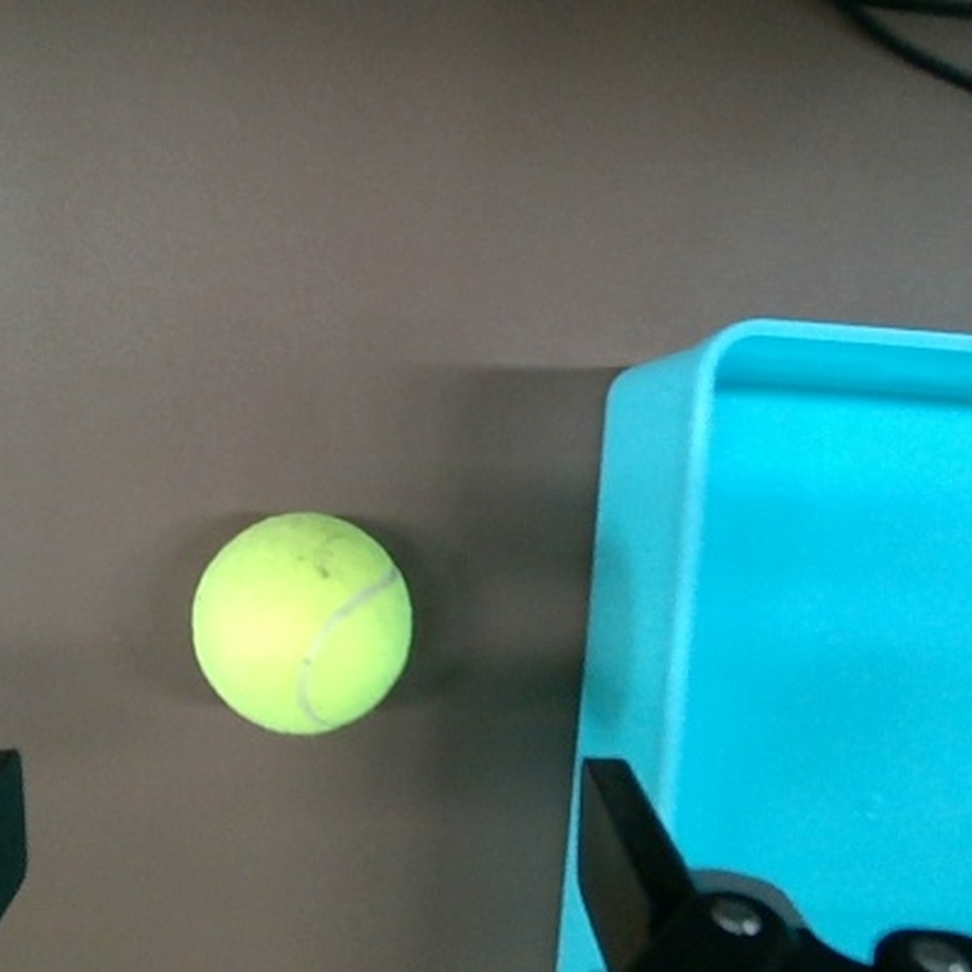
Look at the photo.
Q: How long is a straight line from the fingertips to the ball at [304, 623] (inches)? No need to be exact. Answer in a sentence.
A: Measured at the fingertips, my distance to the ball at [304, 623] is 4 in.
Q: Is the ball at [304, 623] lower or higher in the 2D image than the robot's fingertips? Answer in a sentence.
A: The ball at [304, 623] is higher in the 2D image.
